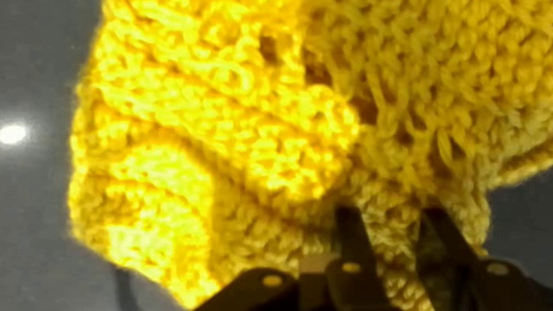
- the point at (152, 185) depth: 0.18m
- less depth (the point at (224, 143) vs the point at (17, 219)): the point at (224, 143)
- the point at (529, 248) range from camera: 0.18m
